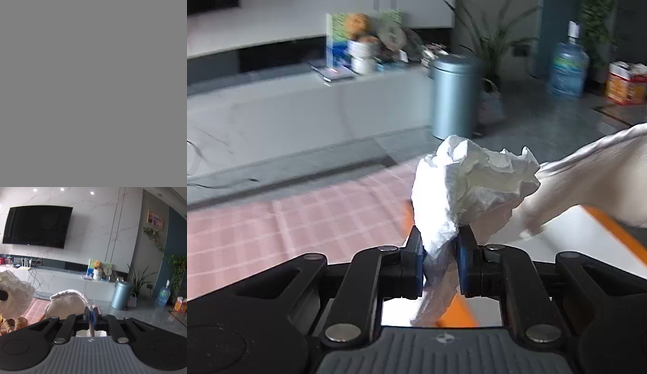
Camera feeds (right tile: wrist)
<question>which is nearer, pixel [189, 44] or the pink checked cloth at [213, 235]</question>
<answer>The pink checked cloth at [213, 235].</answer>
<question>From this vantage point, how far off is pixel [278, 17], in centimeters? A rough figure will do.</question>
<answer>135 cm.</answer>
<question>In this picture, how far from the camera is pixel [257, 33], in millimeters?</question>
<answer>1344 mm.</answer>
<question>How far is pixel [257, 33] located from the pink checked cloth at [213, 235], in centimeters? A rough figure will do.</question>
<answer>124 cm.</answer>
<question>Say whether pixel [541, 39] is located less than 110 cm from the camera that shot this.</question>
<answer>No.</answer>
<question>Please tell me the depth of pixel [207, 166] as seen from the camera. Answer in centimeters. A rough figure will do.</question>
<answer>129 cm.</answer>
